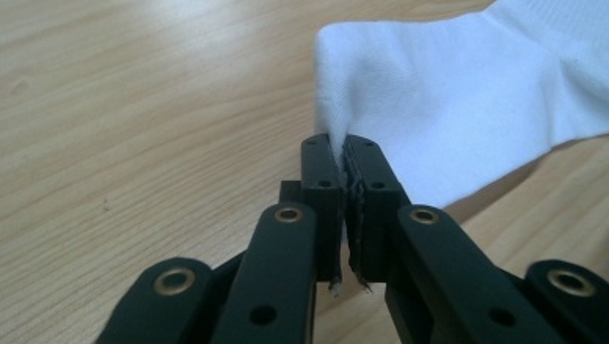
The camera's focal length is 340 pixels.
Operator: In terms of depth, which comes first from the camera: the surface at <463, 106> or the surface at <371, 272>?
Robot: The closer one is the surface at <371, 272>.
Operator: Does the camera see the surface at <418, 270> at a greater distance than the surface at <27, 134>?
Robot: no
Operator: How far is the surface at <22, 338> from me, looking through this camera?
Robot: Approximately 4.7 inches.
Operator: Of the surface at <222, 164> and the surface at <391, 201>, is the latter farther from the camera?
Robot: no
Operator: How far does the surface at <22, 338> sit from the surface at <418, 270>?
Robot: 5.4 inches or so.
